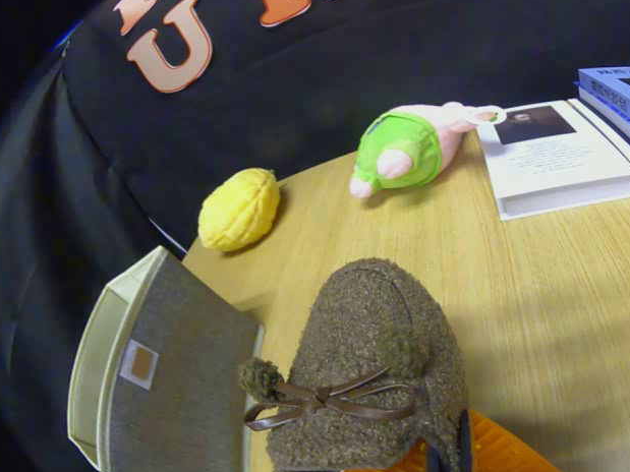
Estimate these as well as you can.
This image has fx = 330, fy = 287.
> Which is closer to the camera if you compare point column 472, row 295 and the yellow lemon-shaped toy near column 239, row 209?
point column 472, row 295
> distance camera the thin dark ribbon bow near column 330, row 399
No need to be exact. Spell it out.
eleven centimetres
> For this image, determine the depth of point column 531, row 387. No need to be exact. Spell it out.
eighteen centimetres
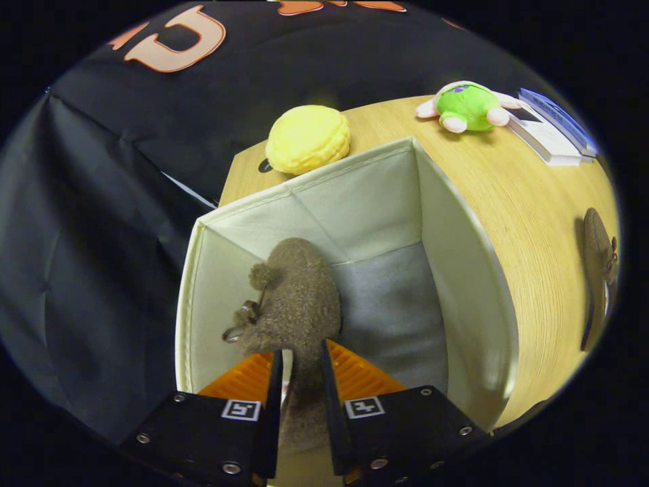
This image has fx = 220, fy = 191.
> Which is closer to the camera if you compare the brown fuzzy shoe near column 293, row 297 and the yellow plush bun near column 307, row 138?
the brown fuzzy shoe
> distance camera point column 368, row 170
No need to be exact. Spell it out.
fifteen centimetres
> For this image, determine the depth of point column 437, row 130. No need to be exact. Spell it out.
thirty-four centimetres
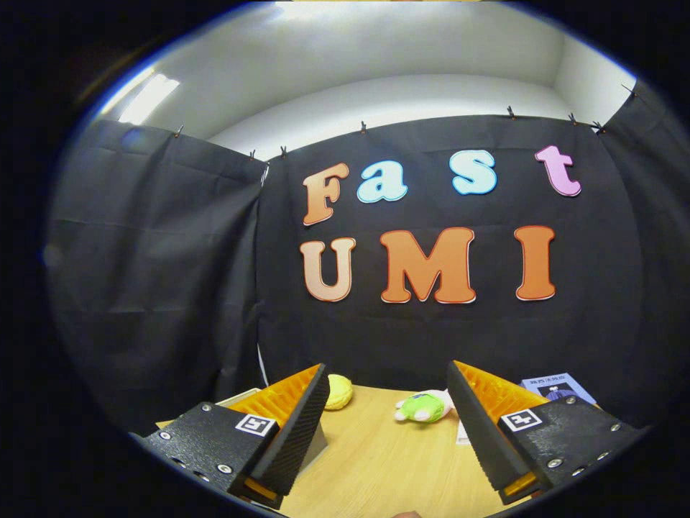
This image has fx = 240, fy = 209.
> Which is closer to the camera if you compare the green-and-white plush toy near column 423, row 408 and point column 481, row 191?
the green-and-white plush toy near column 423, row 408
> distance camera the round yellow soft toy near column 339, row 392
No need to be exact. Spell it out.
sixty-one centimetres
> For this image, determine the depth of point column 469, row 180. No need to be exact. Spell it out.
eighty centimetres
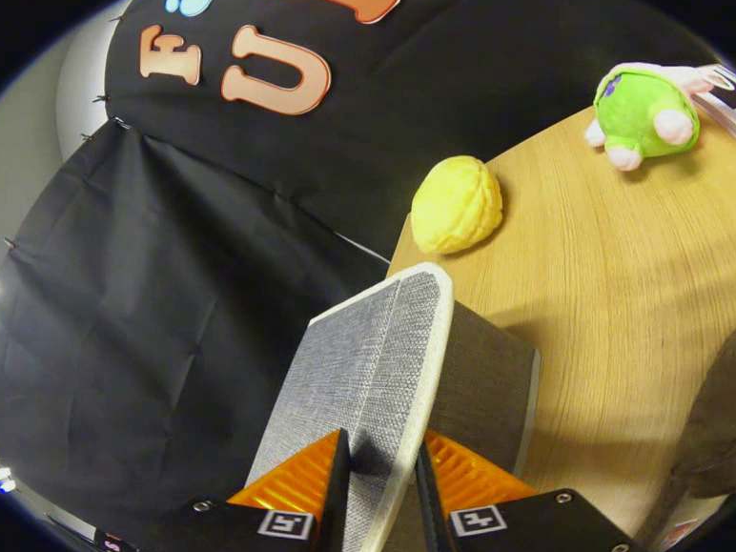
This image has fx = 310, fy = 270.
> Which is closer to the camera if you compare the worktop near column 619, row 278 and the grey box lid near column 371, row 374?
the grey box lid
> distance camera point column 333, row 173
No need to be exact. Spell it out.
eighty-seven centimetres
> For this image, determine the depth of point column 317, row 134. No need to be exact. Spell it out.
seventy-five centimetres
